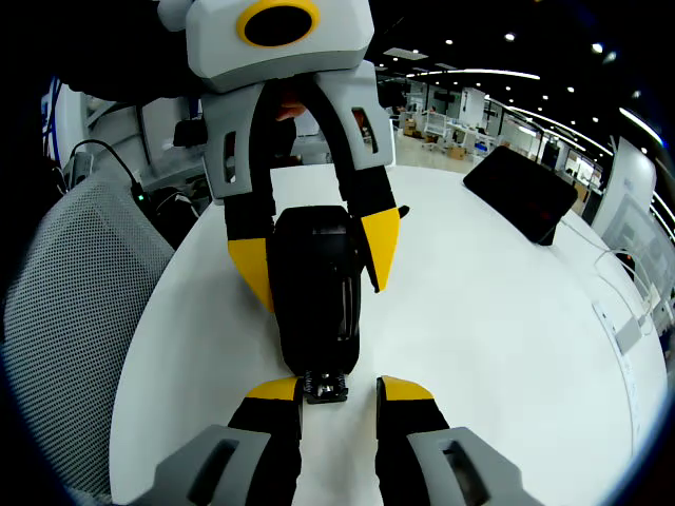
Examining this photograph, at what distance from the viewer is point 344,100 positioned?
3.50 inches

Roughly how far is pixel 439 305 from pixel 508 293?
9.1 cm

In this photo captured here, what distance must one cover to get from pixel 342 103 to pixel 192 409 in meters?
0.21

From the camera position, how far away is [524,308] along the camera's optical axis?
0.17 metres

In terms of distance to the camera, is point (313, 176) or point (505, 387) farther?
point (313, 176)

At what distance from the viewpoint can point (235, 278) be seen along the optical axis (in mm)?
198

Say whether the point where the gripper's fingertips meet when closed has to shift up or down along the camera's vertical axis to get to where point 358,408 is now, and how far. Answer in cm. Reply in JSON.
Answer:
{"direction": "down", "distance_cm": 2.5}

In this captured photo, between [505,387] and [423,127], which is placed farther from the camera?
[423,127]

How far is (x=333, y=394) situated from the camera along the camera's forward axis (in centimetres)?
11.3

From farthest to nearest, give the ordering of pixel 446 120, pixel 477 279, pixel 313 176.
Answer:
pixel 446 120
pixel 313 176
pixel 477 279

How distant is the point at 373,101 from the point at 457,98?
5887mm

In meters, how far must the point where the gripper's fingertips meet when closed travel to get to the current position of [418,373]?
0.05

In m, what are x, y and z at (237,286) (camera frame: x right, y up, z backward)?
(-0.094, -0.017, -0.191)

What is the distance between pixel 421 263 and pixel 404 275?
28 mm

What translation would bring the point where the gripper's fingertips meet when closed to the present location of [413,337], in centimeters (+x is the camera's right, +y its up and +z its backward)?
(5.2, 0.9, -2.9)

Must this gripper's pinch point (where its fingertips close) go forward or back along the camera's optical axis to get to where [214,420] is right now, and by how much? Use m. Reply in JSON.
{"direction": "back", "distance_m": 0.021}

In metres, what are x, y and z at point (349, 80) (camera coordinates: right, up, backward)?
(0.005, 0.095, -0.084)

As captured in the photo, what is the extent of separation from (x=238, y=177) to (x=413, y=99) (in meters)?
6.04

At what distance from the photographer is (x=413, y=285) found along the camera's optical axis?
19.2 cm

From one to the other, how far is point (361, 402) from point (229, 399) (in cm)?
8.7

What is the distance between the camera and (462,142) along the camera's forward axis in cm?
305.4

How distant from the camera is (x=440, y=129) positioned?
316.8 cm

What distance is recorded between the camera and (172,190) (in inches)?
29.44

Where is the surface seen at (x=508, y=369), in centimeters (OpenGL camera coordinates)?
(13.5, -8.1, -12.6)

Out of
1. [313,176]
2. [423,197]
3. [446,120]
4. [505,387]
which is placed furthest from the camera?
[446,120]

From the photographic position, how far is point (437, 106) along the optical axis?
3.93 m

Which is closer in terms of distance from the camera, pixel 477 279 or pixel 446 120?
pixel 477 279
